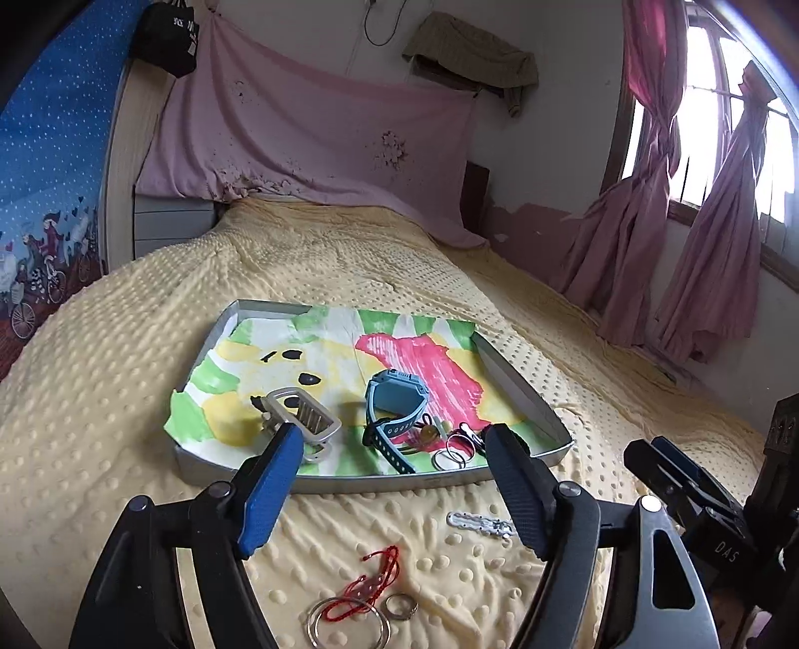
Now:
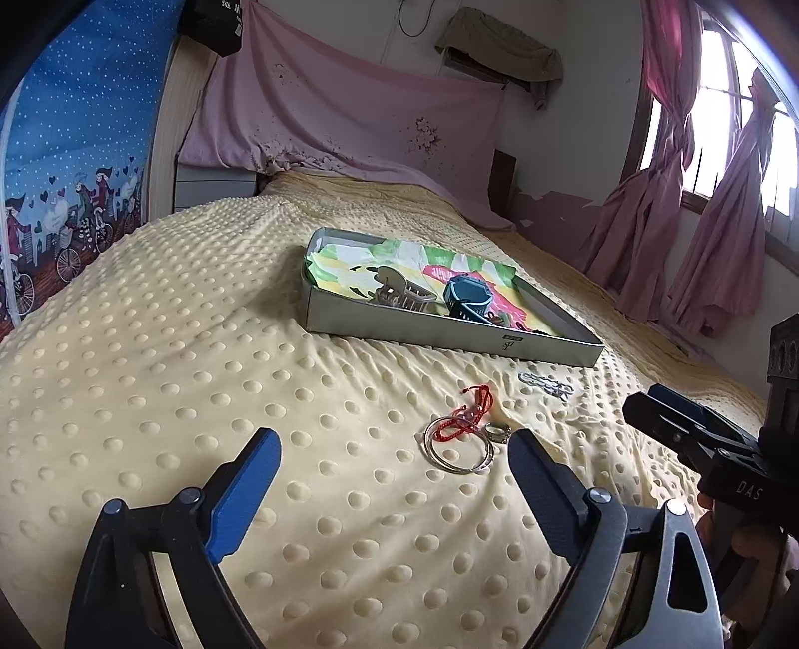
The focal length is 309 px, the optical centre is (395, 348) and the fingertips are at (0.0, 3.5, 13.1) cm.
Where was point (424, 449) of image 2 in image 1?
[308, 632]
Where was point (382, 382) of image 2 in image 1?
[262, 557]
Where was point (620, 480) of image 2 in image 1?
out of view
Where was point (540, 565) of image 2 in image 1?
out of view
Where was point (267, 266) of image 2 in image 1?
[165, 371]
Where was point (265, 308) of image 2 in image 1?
[147, 450]
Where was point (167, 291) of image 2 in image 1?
[64, 421]
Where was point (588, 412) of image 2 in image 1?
[532, 557]
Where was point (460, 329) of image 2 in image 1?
[361, 483]
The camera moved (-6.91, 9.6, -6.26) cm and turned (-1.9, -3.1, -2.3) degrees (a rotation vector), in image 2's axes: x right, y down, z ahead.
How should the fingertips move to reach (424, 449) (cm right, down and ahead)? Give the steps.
Same point in image 1: (308, 632)
Lens distortion: too large to triangulate
Depth by eye: about 18.2 cm
Right of the camera: about 1.8 cm
Down from the camera: about 6.2 cm
From the fingertips = (right, down, depth) - fingertips = (1.8, 6.2, 18.2) - (0.0, 3.5, 13.1) = (1.8, 2.7, 5.1) cm
Between the fingers? no
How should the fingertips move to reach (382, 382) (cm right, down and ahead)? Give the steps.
Same point in image 1: (262, 557)
Lens distortion: too large to triangulate
Depth by eye: about 21.3 cm
Right of the camera = (x - centre x) * depth / focal length = (382 - 395) * 21.3 / 309 = -0.9 cm
Down from the camera = (y - centre y) * depth / focal length = (382 - 348) * 21.3 / 309 = 2.3 cm
From the fingertips = (right, down, depth) - fingertips = (-0.9, 2.3, 21.3) - (0.0, 3.5, 13.1) = (-0.9, -1.2, 8.2) cm
Between the fingers? no
